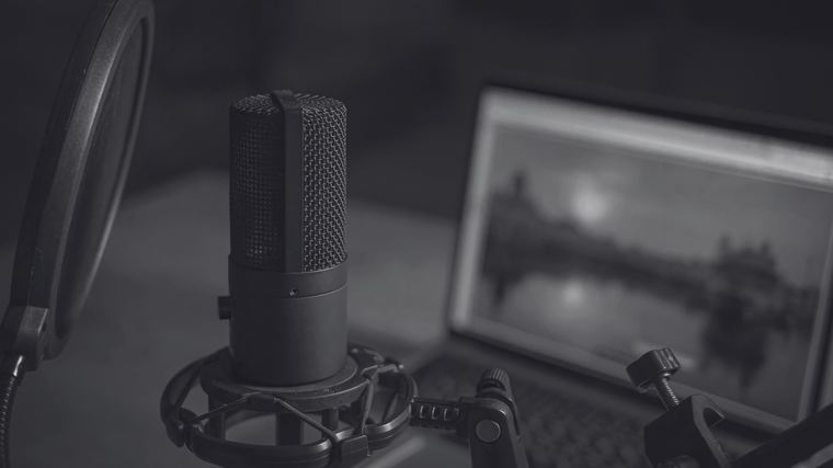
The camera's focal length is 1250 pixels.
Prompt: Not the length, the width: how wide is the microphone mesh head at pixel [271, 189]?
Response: About 5.1 cm

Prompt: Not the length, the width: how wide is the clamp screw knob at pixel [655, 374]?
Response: About 2.3 cm

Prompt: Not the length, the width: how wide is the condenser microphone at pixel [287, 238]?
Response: About 5.0 cm

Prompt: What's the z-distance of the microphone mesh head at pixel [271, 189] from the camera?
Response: About 54.6 cm

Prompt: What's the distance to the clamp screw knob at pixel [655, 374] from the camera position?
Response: About 58.2 cm

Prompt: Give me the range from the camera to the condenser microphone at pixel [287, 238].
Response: About 55.2 cm

